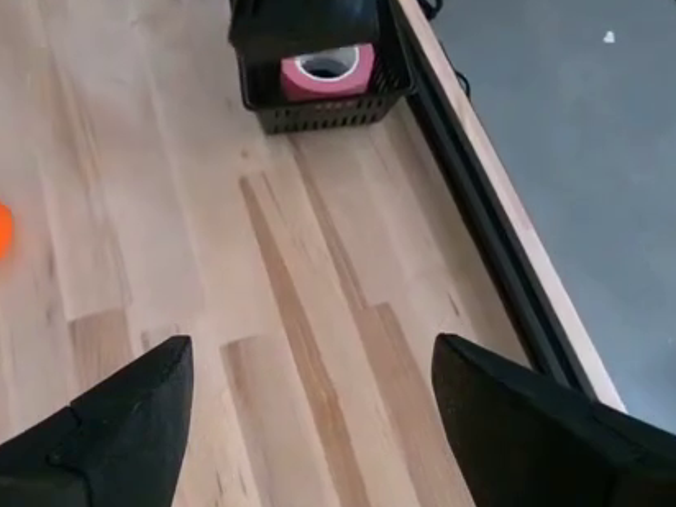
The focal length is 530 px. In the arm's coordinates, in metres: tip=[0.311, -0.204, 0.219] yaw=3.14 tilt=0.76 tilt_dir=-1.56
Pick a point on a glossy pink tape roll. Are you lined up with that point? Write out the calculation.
Glossy pink tape roll: at (328, 74)
Spot straight below the gripper: (292, 444)
Gap right in the image ≈ 0.028 m
Gap up in the image ≈ 0.234 m
Image right, in the arm's axes = (cos(yaw), sin(yaw)) = (cos(3.14), sin(3.14)) = (-1.000, 0.002)
Image up, in the arm's axes = (-sin(yaw), cos(yaw)) = (-0.002, -1.000)
Move = gap right * image right + gap up * image up = 0.028 * (-1.000, 0.002) + 0.234 * (-0.002, -1.000) = (-0.028, -0.234) m
Goal = tip + move = (0.311, -0.204) + (-0.028, -0.234) = (0.283, -0.438) m
Length of the move = sqrt((-0.028)^2 + (-0.234)^2) = 0.236 m
Lined up (within 0.02 m)? 0.236 >= 0.02, so no
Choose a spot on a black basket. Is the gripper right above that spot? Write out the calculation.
Black basket: at (287, 117)
Spot straight below the gripper: (292, 444)
Gap right in the image ≈ 0.000 m
Gap up in the image ≈ 0.210 m
Image right, in the arm's axes = (cos(yaw), sin(yaw)) = (cos(3.14), sin(3.14)) = (-1.000, 0.002)
Image up, in the arm's axes = (-sin(yaw), cos(yaw)) = (-0.002, -1.000)
Move = gap right * image right + gap up * image up = 0.000 * (-1.000, 0.002) + 0.210 * (-0.002, -1.000) = (0.000, -0.210) m
Goal = tip + move = (0.311, -0.204) + (0.000, -0.210) = (0.311, -0.414) m
Length of the move = sqrt(0.000^2 + (-0.210)^2) = 0.210 m
Lined up (within 0.02 m)? 0.210 >= 0.02, so no
